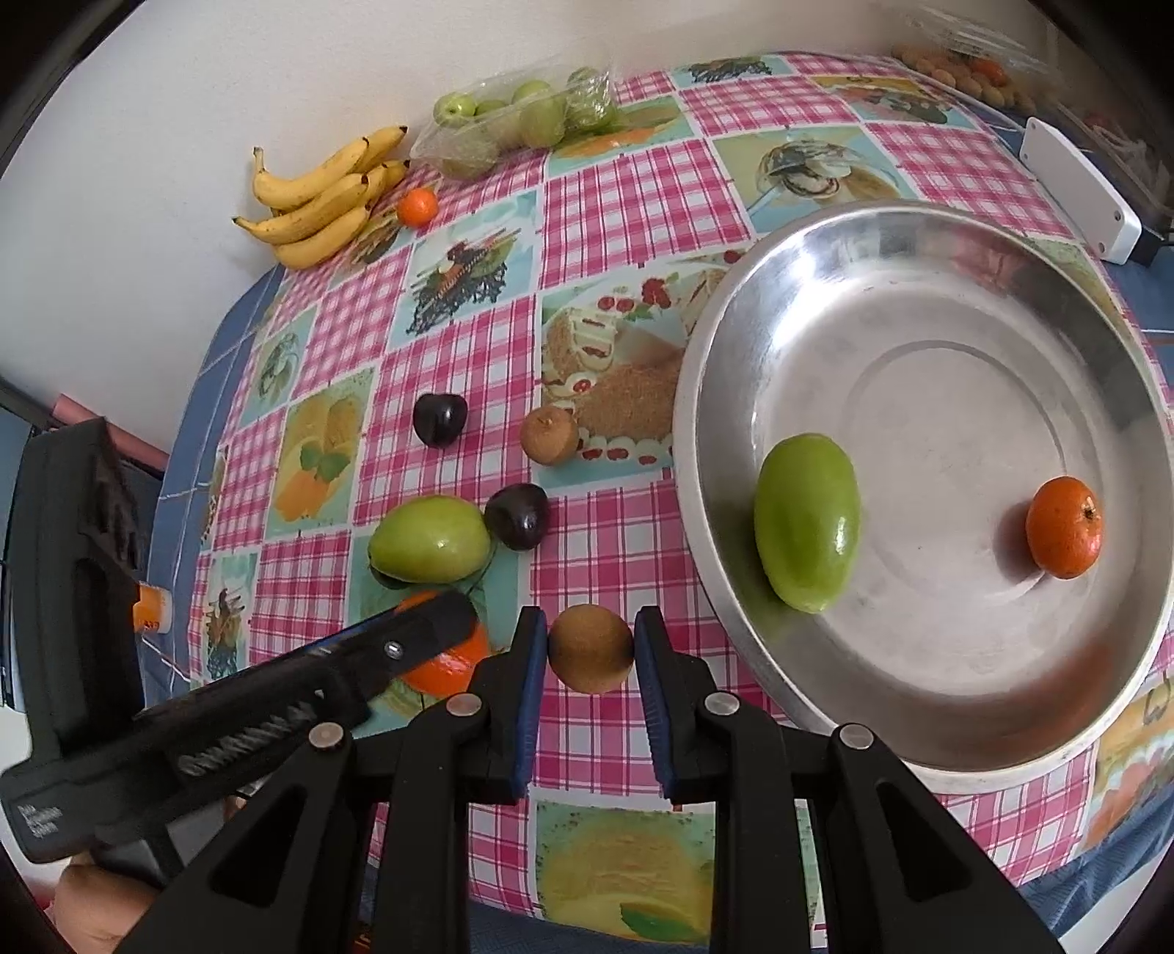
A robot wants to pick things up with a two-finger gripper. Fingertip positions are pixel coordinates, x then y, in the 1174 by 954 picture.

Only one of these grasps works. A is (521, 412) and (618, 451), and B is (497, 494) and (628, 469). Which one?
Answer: A

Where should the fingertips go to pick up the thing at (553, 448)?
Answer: [[501, 461], [621, 423]]

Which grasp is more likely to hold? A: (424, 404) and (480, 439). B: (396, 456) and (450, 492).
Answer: A

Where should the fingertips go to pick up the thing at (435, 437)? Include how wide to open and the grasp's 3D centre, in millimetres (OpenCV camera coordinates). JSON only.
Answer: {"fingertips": [[421, 466], [476, 385]], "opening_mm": 51, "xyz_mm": [-71, -41, 225]}

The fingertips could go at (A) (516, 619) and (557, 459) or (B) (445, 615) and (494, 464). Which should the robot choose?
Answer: B

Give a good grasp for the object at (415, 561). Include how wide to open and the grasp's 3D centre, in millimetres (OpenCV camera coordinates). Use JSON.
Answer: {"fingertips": [[444, 491], [486, 594]], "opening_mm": 55, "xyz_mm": [-52, 15, 189]}

